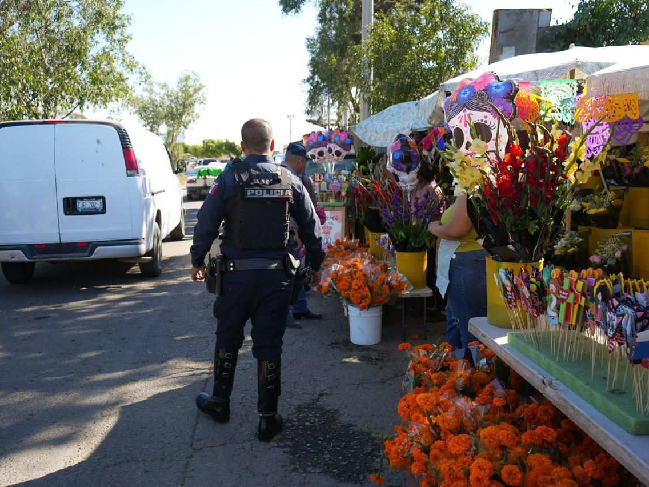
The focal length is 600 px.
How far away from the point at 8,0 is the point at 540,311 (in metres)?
12.8

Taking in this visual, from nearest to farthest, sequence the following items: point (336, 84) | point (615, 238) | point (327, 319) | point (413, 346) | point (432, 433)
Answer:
point (432, 433) → point (615, 238) → point (413, 346) → point (327, 319) → point (336, 84)

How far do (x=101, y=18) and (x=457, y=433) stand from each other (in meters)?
14.8

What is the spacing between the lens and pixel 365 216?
747 centimetres

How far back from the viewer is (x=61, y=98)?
1402cm

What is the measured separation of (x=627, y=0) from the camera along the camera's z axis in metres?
14.5

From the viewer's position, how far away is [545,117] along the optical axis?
331cm

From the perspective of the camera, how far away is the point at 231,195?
383 cm

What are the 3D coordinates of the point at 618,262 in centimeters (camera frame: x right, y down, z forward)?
(225, 15, 465)

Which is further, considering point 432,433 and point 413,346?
point 413,346

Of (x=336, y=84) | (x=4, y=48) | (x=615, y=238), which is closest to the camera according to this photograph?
(x=615, y=238)

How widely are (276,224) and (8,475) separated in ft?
7.30

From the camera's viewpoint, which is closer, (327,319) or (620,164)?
(620,164)

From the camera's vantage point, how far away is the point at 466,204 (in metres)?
3.59

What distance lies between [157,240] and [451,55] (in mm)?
8601

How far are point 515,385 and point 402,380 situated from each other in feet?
5.93

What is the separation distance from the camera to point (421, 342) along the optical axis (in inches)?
235

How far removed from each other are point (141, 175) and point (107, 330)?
8.37 feet

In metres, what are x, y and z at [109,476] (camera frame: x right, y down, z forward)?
(-1.28, 1.39, 3.57)

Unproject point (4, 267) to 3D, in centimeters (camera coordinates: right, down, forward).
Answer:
(-460, 34, 864)

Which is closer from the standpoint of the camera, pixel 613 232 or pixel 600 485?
pixel 600 485

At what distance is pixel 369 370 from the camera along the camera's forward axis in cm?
528

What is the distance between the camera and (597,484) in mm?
2433
